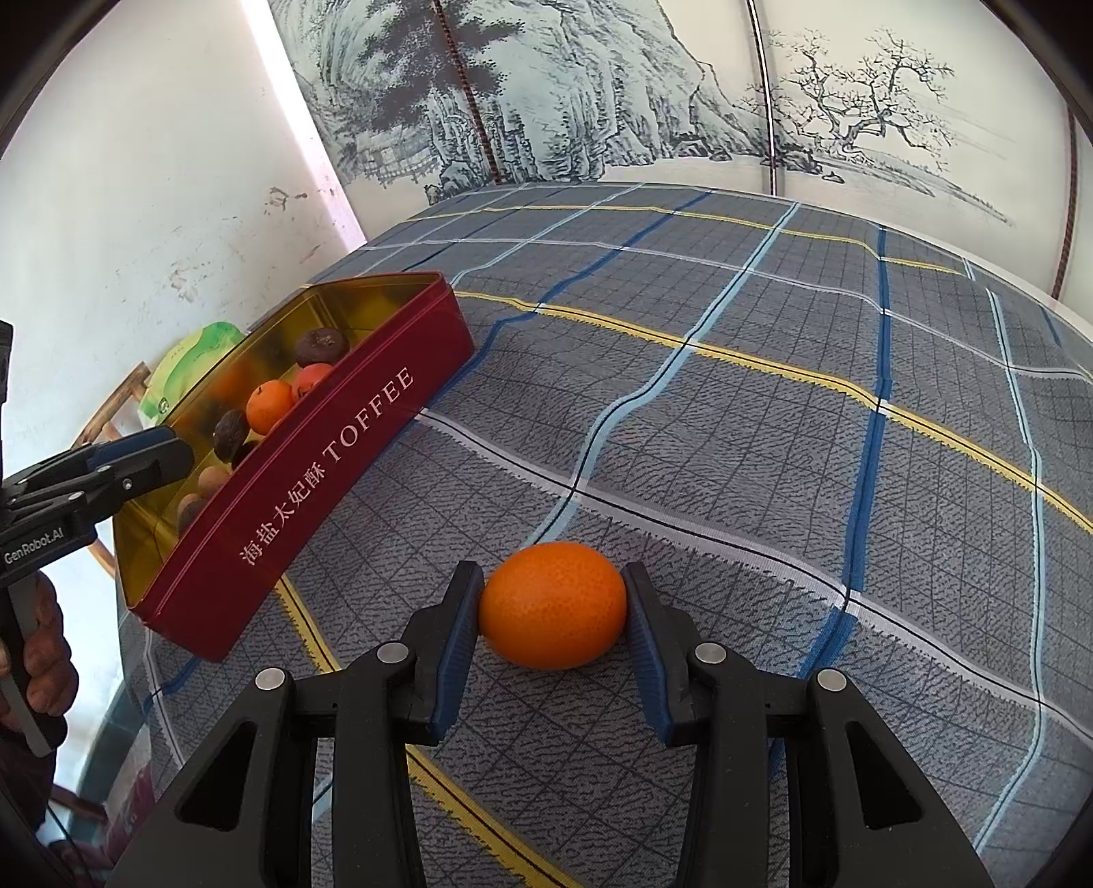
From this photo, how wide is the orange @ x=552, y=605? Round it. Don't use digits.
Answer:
four centimetres
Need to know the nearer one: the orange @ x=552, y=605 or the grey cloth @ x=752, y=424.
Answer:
the orange
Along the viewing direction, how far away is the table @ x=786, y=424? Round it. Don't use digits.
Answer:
fifteen centimetres
